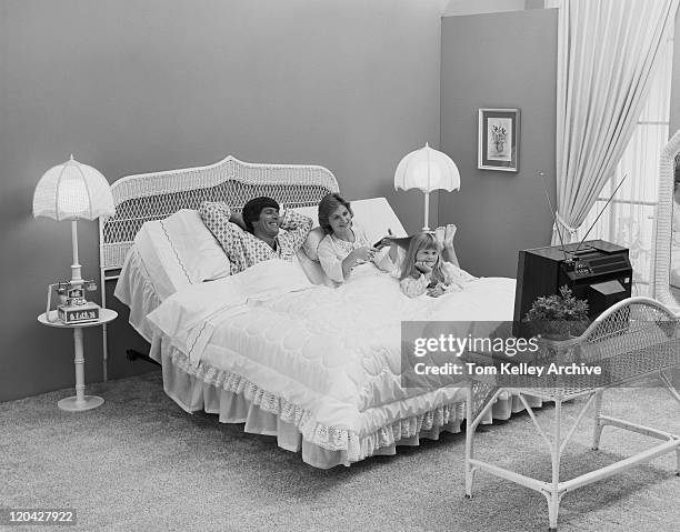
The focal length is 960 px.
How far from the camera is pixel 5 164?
5.00 meters

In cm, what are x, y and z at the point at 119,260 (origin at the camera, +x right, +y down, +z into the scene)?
(-126, -3, 545)

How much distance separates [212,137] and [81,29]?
3.29 ft

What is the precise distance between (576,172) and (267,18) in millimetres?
2188

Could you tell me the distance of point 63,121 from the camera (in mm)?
5168

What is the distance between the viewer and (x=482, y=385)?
3965mm

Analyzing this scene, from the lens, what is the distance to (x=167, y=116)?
18.2 ft

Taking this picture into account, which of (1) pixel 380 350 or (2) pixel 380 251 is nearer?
(1) pixel 380 350

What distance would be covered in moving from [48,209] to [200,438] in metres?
1.39

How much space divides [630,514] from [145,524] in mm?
1877

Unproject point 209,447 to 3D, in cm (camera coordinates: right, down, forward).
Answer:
(-61, 85, 449)

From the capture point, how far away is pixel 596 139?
5988 millimetres

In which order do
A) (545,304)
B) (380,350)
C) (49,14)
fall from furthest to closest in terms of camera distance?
1. (49,14)
2. (380,350)
3. (545,304)

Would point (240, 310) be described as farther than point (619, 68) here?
No

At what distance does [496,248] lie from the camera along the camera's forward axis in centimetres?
675

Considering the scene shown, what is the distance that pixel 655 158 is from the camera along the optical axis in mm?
5781

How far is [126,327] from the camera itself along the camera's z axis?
219 inches

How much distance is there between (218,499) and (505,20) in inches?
156

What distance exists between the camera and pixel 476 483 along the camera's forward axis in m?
4.00

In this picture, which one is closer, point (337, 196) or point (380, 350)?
point (380, 350)

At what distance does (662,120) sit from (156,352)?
10.7 ft

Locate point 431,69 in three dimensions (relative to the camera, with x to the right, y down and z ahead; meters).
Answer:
(0.65, -1.40, 6.82)

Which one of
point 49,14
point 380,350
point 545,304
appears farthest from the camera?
point 49,14
